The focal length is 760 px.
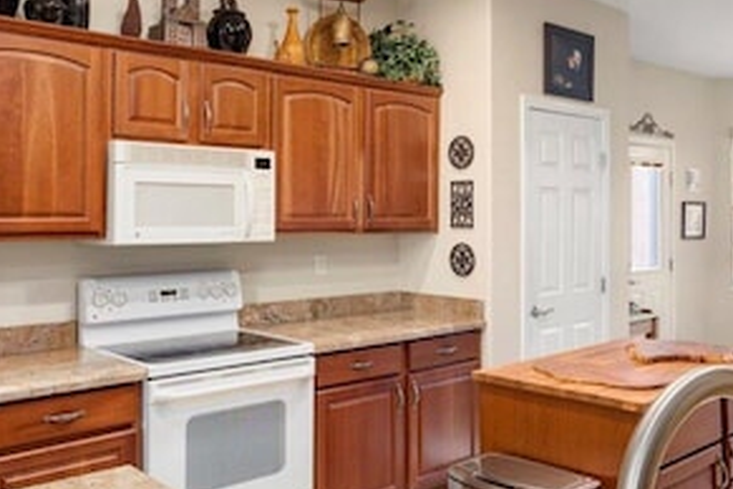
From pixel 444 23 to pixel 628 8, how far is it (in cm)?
136

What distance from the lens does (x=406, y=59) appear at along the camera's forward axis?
4032 mm

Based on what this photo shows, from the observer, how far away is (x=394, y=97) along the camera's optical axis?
3.94 meters

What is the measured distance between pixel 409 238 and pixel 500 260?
0.59 meters

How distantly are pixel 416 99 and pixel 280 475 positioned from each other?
6.72 feet

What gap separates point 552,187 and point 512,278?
2.07ft

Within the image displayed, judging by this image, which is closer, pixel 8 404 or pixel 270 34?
pixel 8 404

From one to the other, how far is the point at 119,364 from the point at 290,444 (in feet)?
2.58

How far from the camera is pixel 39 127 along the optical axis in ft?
9.13

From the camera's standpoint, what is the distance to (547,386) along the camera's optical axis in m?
2.28

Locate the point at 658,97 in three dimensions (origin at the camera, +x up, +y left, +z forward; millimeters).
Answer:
(1258, -2483, 6533)

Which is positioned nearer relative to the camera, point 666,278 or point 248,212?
point 248,212

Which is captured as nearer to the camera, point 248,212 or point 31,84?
point 31,84

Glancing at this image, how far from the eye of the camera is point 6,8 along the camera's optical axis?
277cm

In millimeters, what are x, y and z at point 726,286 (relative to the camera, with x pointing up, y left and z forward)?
(-380, -3314, 7104)

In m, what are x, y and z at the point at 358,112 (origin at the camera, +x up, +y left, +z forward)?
(0.66, 0.04, 3.79)

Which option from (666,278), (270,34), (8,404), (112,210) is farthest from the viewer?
(666,278)

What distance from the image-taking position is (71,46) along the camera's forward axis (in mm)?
2861

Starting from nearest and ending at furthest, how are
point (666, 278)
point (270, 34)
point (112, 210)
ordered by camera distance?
point (112, 210) < point (270, 34) < point (666, 278)

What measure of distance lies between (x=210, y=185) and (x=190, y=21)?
75 centimetres

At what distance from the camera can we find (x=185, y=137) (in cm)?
316

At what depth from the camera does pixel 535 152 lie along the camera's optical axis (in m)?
4.20

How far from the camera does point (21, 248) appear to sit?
10.0 ft
